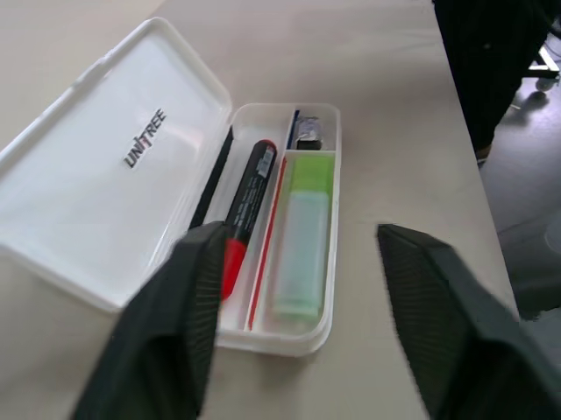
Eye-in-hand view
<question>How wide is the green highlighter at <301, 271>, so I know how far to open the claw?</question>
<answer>0.026 metres</answer>
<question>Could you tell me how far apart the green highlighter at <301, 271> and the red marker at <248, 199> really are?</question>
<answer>0.056 metres</answer>
